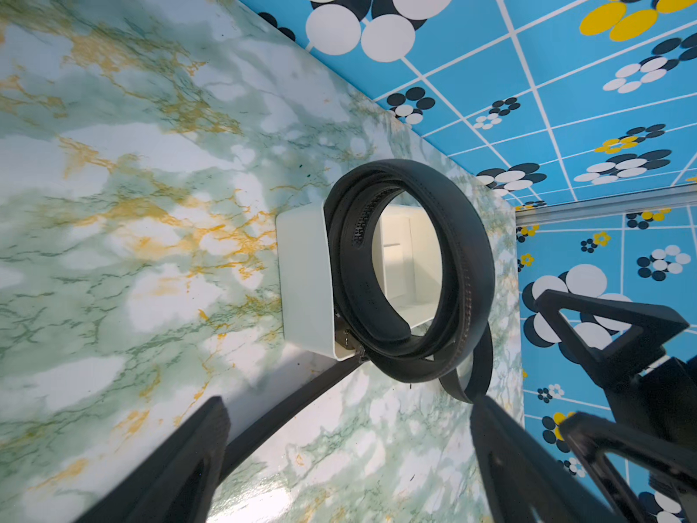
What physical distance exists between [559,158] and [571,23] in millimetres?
308

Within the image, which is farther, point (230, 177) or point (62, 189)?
point (230, 177)

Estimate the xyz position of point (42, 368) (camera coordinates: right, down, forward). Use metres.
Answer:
(-0.169, 0.055, 0.163)

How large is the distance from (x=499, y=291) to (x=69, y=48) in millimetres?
769

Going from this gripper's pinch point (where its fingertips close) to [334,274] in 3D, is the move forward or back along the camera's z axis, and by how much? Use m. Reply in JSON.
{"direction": "forward", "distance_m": 0.140}

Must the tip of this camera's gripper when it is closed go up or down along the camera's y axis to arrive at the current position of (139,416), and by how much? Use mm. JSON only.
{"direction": "down", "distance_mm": 49}

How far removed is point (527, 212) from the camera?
810mm

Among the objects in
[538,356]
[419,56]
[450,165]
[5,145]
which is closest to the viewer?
[5,145]

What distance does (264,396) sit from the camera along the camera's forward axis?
10.15 inches

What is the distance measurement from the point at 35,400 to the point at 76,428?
0.086 feet

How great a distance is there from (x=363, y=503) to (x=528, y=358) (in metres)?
0.637

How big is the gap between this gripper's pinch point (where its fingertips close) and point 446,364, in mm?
116

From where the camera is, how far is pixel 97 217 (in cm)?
18.0

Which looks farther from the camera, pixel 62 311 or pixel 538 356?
pixel 538 356

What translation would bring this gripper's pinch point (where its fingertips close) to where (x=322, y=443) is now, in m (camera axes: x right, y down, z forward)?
(-0.024, 0.124, 0.204)

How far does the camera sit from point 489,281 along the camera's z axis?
0.597 ft

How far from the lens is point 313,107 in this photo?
31.5cm

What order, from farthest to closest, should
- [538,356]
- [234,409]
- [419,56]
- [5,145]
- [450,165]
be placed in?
[538,356] > [450,165] > [419,56] > [234,409] > [5,145]

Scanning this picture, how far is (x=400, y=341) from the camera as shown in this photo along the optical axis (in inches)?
8.48

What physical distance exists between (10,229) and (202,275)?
0.103 meters

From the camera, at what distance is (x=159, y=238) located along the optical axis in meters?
0.204

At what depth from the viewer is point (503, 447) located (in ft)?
0.261

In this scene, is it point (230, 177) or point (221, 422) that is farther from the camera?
point (230, 177)

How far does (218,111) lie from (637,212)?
2.901ft

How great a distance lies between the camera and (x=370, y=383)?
0.357 metres

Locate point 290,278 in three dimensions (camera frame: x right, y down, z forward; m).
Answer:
(-0.051, 0.013, 0.258)

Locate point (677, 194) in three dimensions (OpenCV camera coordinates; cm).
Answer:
(70.2, -13.4, 62.9)
